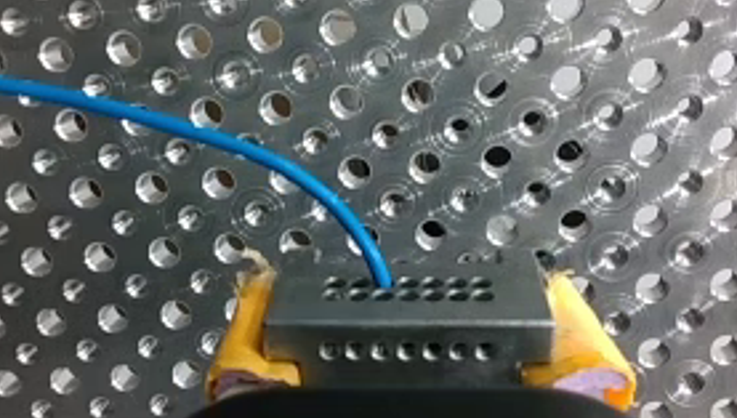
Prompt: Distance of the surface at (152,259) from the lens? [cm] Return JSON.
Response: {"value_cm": 24.2}

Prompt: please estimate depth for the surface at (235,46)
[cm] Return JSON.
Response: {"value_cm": 22.0}

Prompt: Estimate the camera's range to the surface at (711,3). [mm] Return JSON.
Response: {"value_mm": 201}

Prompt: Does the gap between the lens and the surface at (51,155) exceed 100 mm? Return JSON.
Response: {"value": true}

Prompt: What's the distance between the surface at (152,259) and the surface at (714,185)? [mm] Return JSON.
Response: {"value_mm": 162}

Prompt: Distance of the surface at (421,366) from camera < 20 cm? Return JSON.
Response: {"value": true}

